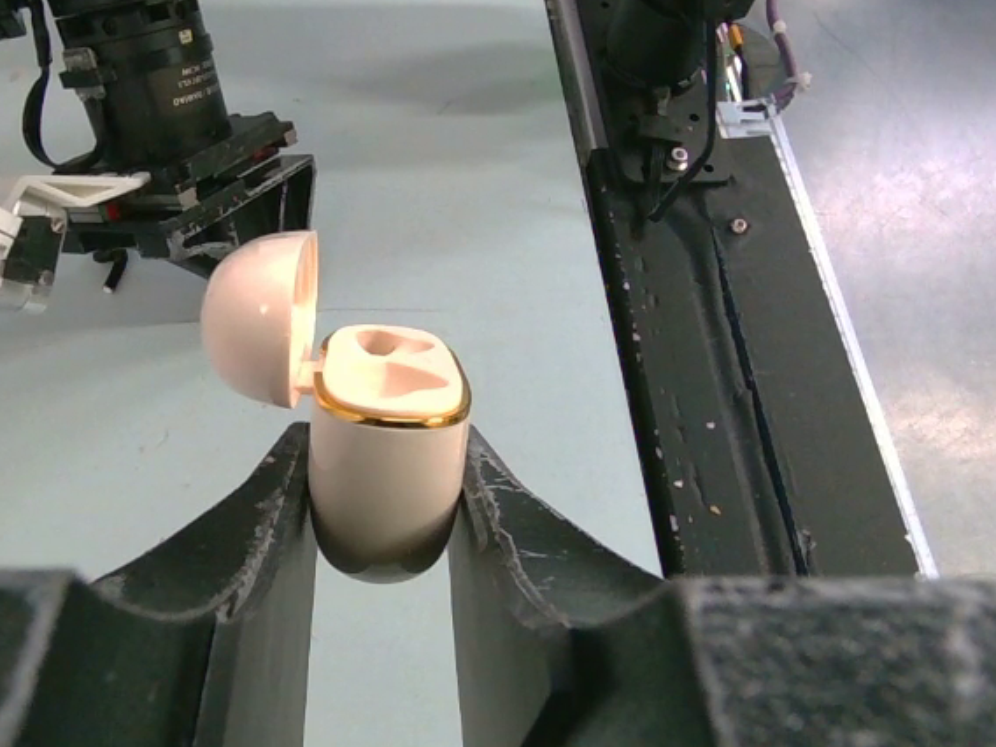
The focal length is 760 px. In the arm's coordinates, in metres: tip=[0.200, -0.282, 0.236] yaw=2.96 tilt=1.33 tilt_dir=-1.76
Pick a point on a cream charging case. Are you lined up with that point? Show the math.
Cream charging case: pixel (379, 379)
Going straight down, the gripper lands at: (390, 442)
Gap right in the picture ≈ -0.002 m
Gap up in the picture ≈ -0.006 m, ignoring height (the point only appears above the landing spot because of the viewpoint)
Picture right, in the arm's axes = (cos(yaw), sin(yaw)) = (cos(2.96), sin(2.96)) = (-0.984, 0.181)
Picture up, in the arm's axes = (-sin(yaw), cos(yaw)) = (-0.181, -0.984)
Move = gap right × picture right + gap up × picture up = -0.002 × (-0.984, 0.181) + (-0.006) × (-0.181, -0.984) = (0.003, 0.006) m
Goal = tip + move = (0.200, -0.282) + (0.003, 0.006) = (0.203, -0.276) m
Distance to move = √(0.003² + 0.006²) = 0.007 m
Lined up (within 0.02 m)? 0.007 < 0.02, so yes
